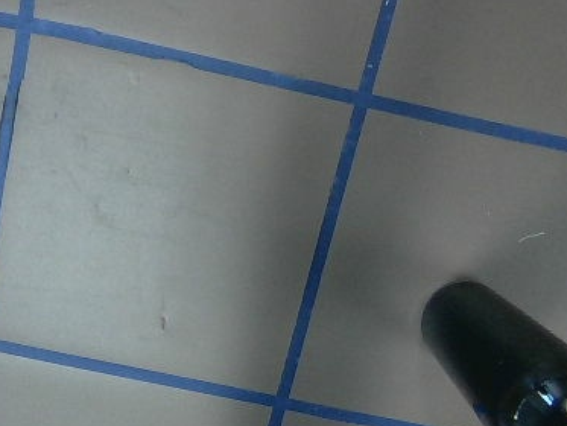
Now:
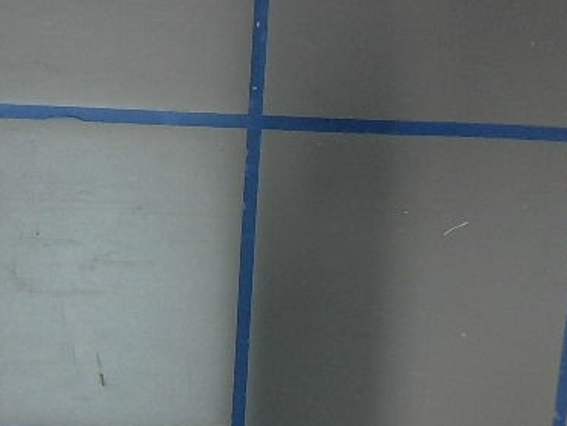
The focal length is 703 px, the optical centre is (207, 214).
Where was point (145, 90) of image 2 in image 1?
[261, 48]
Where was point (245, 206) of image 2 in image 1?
[336, 180]
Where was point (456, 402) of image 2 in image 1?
hidden
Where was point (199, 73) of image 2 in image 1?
[319, 41]
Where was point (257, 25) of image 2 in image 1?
[386, 3]
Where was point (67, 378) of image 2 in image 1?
[129, 316]
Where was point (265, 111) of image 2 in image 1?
[375, 91]
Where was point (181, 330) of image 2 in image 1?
[249, 289]
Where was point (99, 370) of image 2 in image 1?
[162, 314]
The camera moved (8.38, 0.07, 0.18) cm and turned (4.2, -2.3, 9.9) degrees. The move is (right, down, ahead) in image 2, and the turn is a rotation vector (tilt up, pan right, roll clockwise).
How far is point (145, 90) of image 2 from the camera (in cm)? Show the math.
In image 1: (261, 48)
Lens distortion: small
With the camera's turn undone = (261, 48) rotated by (-4.2, 2.3, -9.9) degrees = (264, 92)
Disparity in x = 264 - 145 = 119 px
Pixels from centre = 264 - 207 = 57 px
Depth = (focal length * move right - pixels from centre * move ahead) / disparity = (703 * 8.38 - 57 * 0.18) / 119 = (5891.14 - 10.26) / 119 = 5880.88 / 119 = 49.4 cm
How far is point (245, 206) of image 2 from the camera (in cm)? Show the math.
In image 1: (336, 180)
Lens distortion: small
With the camera's turn undone = (336, 180) rotated by (-4.2, 2.3, -9.9) degrees = (362, 207)
Disparity in x = 362 - 245 = 117 px
Pixels from centre = 362 - 207 = 155 px
Depth = (focal length * move right - pixels from centre * move ahead) / disparity = (703 * 8.38 - 155 * 0.18) / 117 = (5891.14 - 27.9) / 117 = 5863.24 / 117 = 50.1 cm
